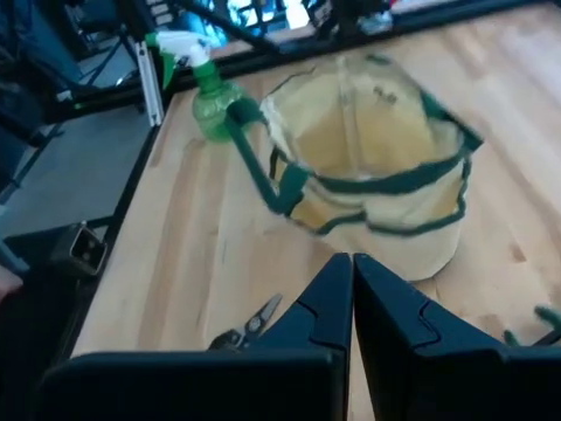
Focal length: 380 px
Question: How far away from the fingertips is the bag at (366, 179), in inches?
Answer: 6.0 inches

